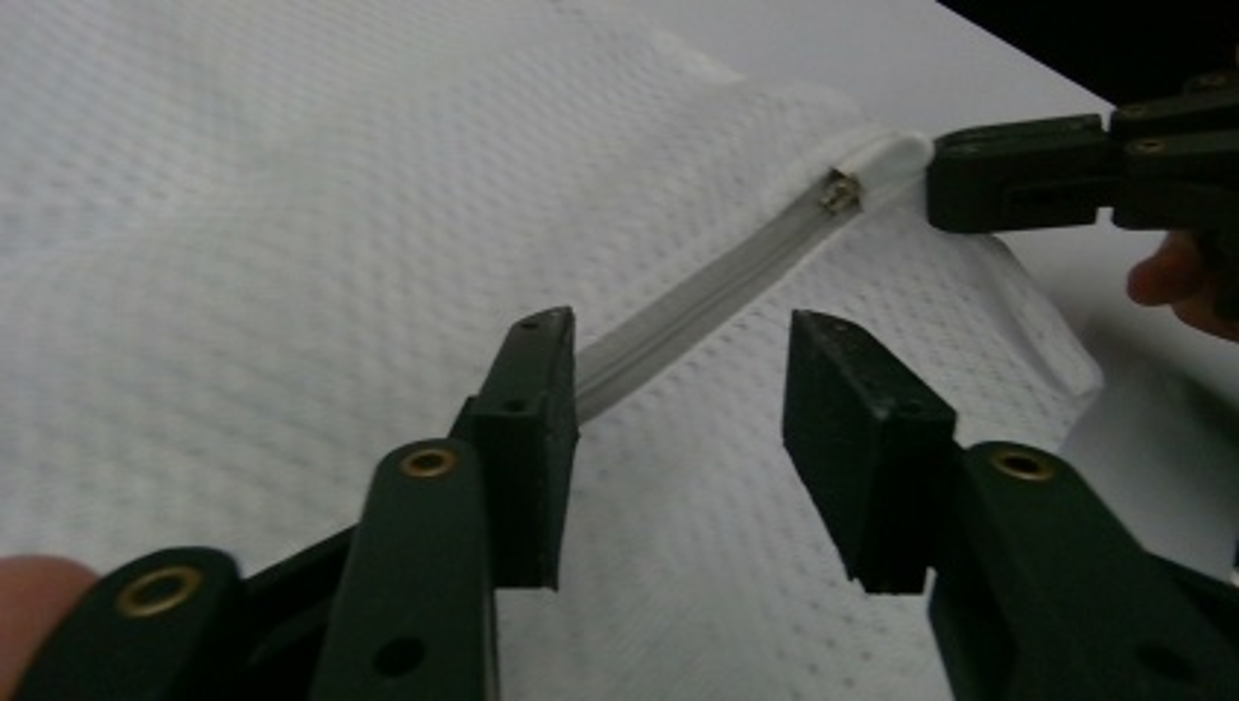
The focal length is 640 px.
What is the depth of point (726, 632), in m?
0.133
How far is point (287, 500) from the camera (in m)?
0.125
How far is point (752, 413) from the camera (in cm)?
16.4
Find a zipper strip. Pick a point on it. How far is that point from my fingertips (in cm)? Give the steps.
Where the fingertips would meet: pixel (676, 362), depth ≈ 11.2 cm
Zipper strip: pixel (620, 360), depth ≈ 16.2 cm
Ahead = object depth - fingertip depth = 16.2 - 11.2 = 5.0 cm
Right of the fingertips ≈ -1.0 cm
Down from the fingertips ≈ 0.1 cm
Distance = √(ahead² + right² + down²) = √(5.0² + (-1.0)² + 0.1²) = 5.1 cm
